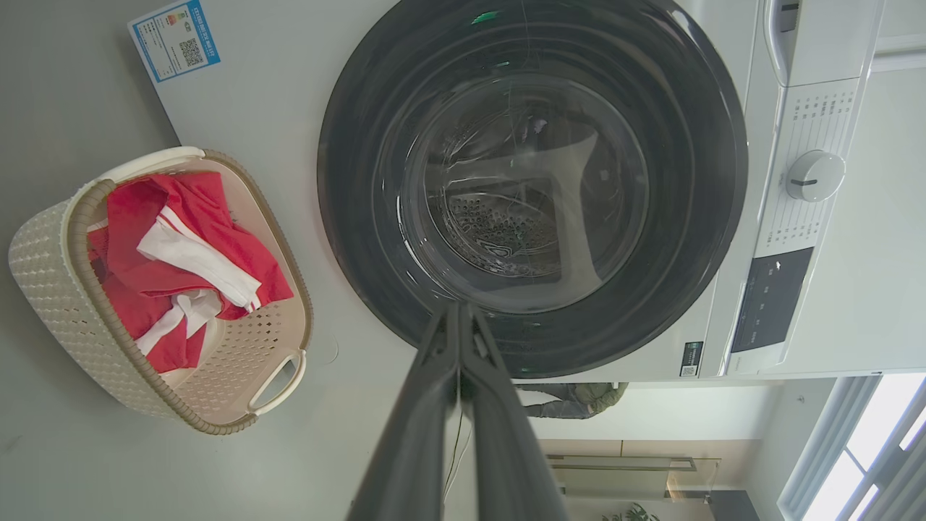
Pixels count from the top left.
**Question:** How wide is the dial, so I know how far to open the claw? A rough figure will do. Spell it out.
**Answer:** five centimetres

**Question:** Taking depth into account, what's the distance between the red clothes and the dial? A rough figure will do. Spell it out.
**Answer:** fifty-four centimetres

